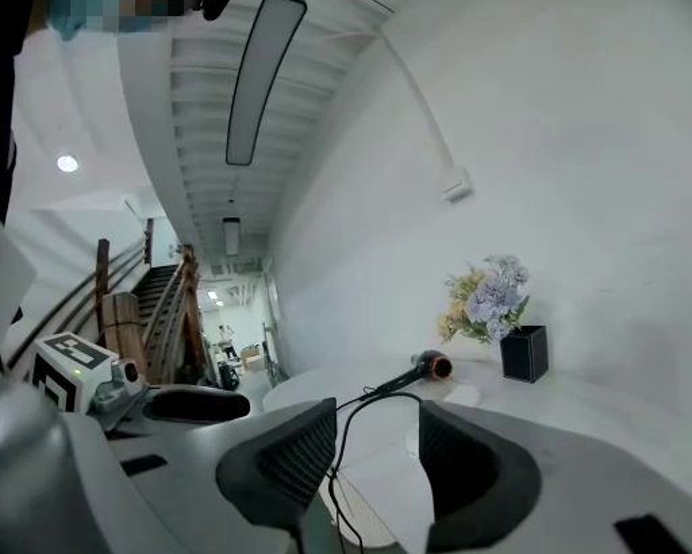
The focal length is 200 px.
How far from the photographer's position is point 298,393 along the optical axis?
675mm

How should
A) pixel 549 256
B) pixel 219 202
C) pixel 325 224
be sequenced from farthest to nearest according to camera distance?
1. pixel 219 202
2. pixel 325 224
3. pixel 549 256

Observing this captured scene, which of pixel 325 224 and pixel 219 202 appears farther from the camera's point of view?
pixel 219 202

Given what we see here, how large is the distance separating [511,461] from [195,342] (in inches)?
140.48

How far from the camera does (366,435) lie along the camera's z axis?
0.340 metres

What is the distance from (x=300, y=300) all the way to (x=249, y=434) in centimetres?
222.0

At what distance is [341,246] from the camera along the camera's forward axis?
1339 mm

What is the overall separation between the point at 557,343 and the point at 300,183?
2.215 meters

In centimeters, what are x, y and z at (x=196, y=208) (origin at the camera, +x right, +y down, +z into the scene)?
(-203.0, -95.3, 247.0)

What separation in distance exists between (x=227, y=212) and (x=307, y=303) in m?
1.938

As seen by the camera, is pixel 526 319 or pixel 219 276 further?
pixel 219 276

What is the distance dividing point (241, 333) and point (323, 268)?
127.15 inches

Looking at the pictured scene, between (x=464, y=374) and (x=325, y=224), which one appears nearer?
(x=464, y=374)

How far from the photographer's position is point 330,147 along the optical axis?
1.406 m

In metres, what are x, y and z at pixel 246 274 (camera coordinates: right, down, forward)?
(-2.071, -0.068, 4.123)

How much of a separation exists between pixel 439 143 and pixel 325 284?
1216mm

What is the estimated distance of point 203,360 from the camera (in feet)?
8.551

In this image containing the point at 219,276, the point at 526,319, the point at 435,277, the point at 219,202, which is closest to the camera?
the point at 526,319

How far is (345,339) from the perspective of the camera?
1393 millimetres

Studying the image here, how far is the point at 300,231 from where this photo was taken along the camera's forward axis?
6.681 feet

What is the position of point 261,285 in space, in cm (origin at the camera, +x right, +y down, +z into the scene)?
(-176.2, 16.1, 416.4)

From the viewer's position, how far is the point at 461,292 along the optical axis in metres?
0.446

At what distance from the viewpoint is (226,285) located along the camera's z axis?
3.940 m
